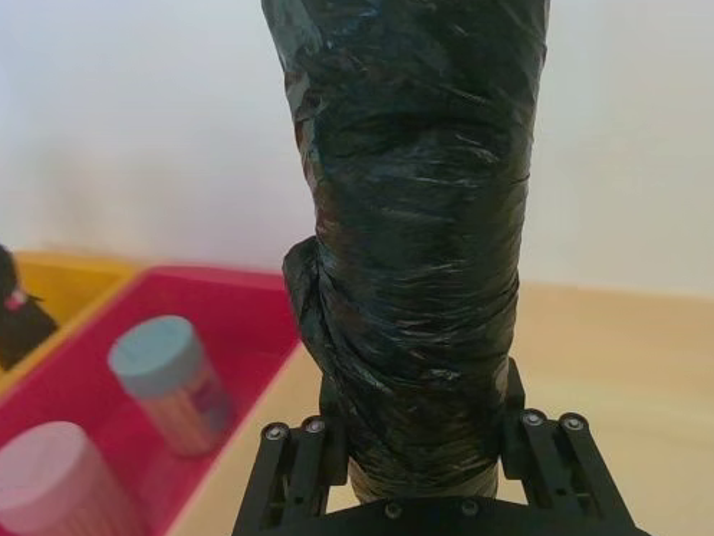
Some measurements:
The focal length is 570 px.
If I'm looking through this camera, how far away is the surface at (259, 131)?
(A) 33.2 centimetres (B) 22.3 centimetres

(A)

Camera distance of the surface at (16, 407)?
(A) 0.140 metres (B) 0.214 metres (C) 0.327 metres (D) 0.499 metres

(C)

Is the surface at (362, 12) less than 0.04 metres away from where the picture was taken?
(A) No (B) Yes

(A)

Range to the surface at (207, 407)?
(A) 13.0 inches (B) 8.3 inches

(A)

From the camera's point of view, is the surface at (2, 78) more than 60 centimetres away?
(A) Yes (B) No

(B)

